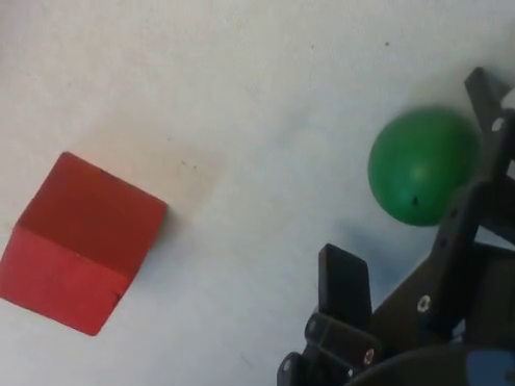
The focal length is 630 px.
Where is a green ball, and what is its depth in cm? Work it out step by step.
Location: (423, 153)
Edges: (387, 211), (454, 111)
Span in pixels = sqrt((454 - 387)**2 + (211 - 111)**2) = 120 px
Physical span ~ 4.4 cm
Depth = focal length * physical span / span in pixels = 630 * 4.4 / 120 = 23.1 cm
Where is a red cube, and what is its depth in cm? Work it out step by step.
Location: (84, 234)
Edges: (42, 314), (113, 177)
Span in pixels = sqrt((113 - 42)**2 + (314 - 177)**2) = 154 px
Physical span ~ 6.7 cm
Depth = focal length * physical span / span in pixels = 630 * 6.7 / 154 = 27.4 cm
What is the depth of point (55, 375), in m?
0.40
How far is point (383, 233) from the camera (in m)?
0.29
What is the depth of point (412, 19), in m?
0.22
